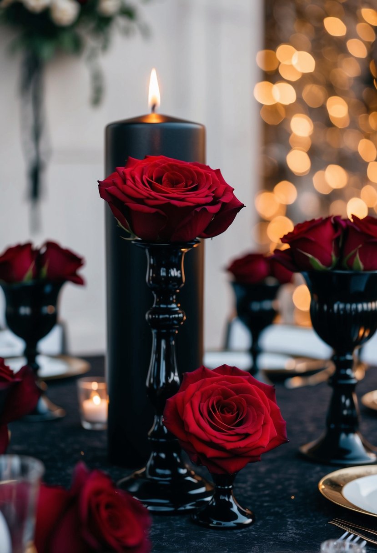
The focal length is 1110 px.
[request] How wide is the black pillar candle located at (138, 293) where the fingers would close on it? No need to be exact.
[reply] Looks like 8 centimeters.
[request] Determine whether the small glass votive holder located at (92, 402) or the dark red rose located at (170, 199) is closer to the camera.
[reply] It's the dark red rose.
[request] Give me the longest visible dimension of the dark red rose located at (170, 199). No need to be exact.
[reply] Looks like 10 centimeters.
